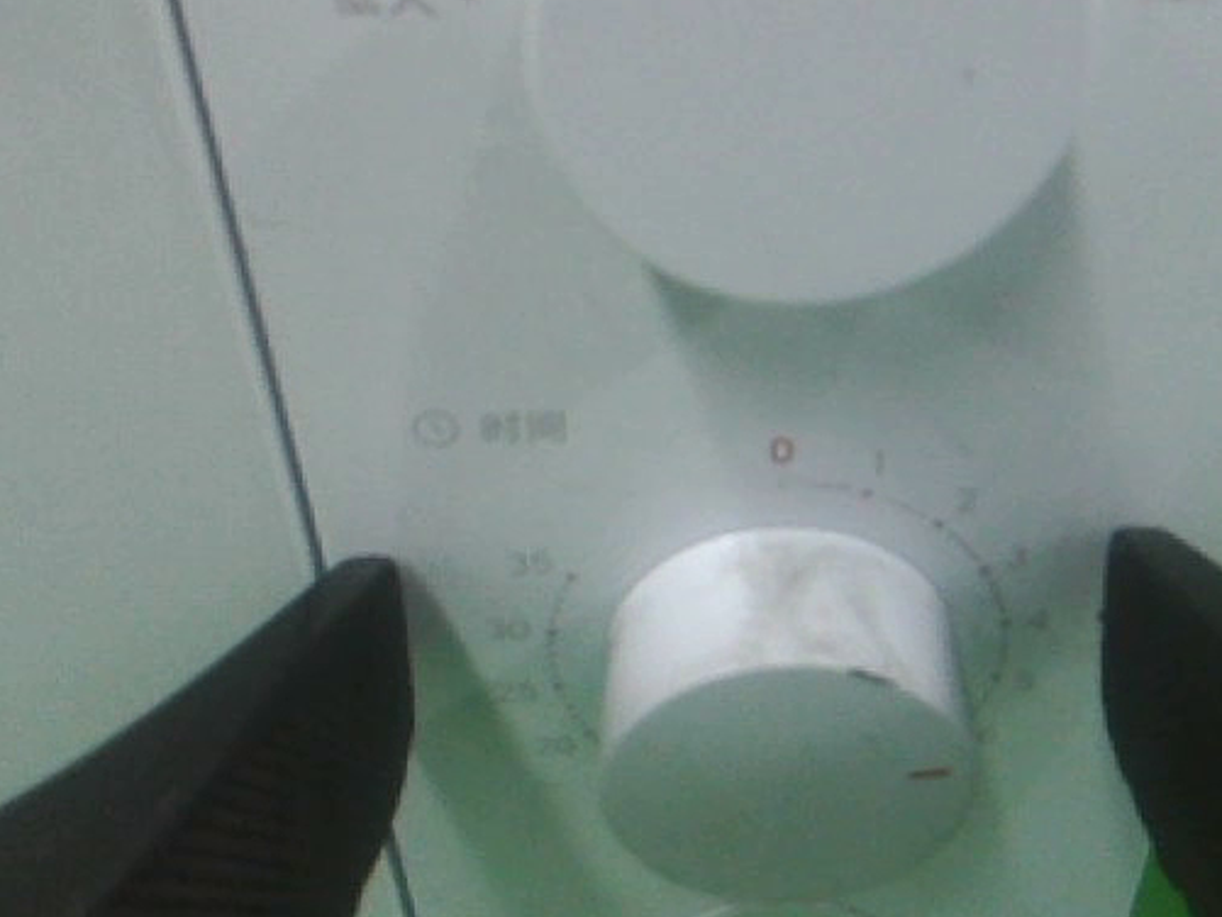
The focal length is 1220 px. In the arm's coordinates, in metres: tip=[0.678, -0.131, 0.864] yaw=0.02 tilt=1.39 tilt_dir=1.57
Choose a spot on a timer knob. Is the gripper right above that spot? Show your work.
Timer knob: pixel (786, 703)
Spot straight below the gripper: (743, 625)
Gap right in the image ≈ 0.003 m
Gap up in the image ≈ -0.011 m
Image right, in the arm's axes = (cos(yaw), sin(yaw)) = (cos(0.02), sin(0.02)) = (1.000, 0.020)
Image up, in the arm's axes = (-sin(yaw), cos(yaw)) = (-0.020, 1.000)
Move = gap right * image right + gap up * image up = 0.003 * (1.000, 0.020) + (-0.011) * (-0.020, 1.000) = (0.003, -0.011) m
New position = tip + move = (0.678, -0.131) + (0.003, -0.011) = (0.681, -0.142) m
Distance to move = sqrt(0.003^2 + (-0.011)^2) = 0.011 m
Lined up (within 0.02 m)? 0.011 < 0.02, so yes
